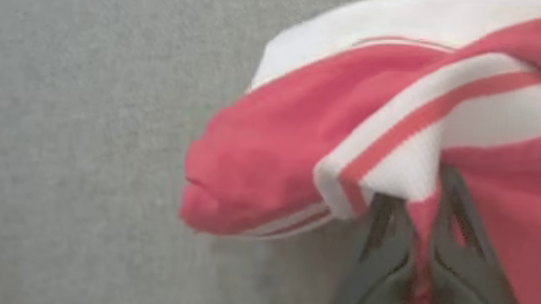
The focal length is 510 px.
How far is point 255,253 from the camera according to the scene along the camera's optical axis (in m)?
0.154

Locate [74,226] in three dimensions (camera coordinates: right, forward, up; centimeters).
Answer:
(-5.6, 17.3, -2.2)

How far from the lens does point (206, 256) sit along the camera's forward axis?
15.7 cm

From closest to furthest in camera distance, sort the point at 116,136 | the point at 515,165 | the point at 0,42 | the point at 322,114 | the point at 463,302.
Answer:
the point at 463,302, the point at 515,165, the point at 322,114, the point at 116,136, the point at 0,42

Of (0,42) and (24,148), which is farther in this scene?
(0,42)

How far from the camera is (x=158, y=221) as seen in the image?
0.168 meters

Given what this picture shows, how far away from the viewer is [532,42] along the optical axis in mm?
110

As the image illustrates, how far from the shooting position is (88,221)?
17.4 cm

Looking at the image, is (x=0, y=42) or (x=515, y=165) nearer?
(x=515, y=165)

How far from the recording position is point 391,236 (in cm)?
8.3

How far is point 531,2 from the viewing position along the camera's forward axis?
0.541ft

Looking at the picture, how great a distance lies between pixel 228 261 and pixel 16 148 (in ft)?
0.294

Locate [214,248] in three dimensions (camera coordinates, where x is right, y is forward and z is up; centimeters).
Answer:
(-1.5, 15.8, -2.8)

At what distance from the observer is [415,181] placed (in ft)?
0.310

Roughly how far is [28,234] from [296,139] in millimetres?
95

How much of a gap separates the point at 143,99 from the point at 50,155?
0.111ft

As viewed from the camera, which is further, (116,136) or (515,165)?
(116,136)

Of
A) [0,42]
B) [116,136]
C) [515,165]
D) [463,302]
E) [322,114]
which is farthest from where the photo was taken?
[0,42]

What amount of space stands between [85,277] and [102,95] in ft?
0.233

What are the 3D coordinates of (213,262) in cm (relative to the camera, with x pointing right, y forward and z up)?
(-1.5, 15.5, -3.1)

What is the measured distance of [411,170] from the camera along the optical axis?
0.097 metres

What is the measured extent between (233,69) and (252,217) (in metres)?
0.089

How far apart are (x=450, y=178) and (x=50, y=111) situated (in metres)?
0.157
